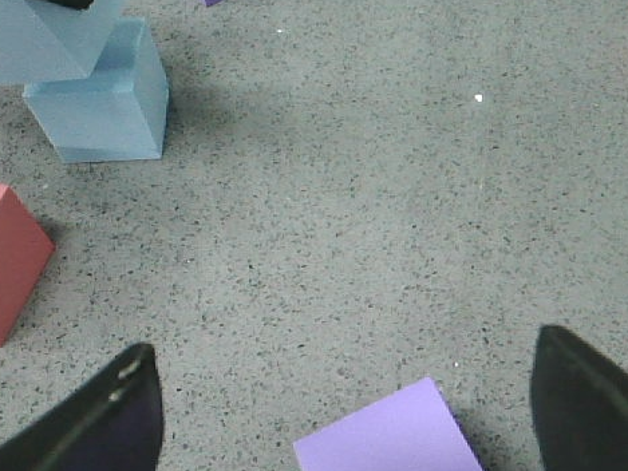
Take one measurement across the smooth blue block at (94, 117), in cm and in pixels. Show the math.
Actual size ≈ 8.0 cm
Endpoints: (52, 144), (164, 73)
Apparent size = sqrt((164 - 52)^2 + (144 - 73)^2) = 133 px
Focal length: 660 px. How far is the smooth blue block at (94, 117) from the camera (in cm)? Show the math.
Distance = focal length * actual size / apparent size = 660 * 8.0 / 133 = 39.7 cm
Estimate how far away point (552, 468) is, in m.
0.107
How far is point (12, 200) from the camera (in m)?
0.329
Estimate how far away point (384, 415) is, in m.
0.259
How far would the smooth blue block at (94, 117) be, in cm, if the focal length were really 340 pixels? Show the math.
Distance = focal length * actual size / apparent size = 340 * 8.0 / 133 = 20.5 cm
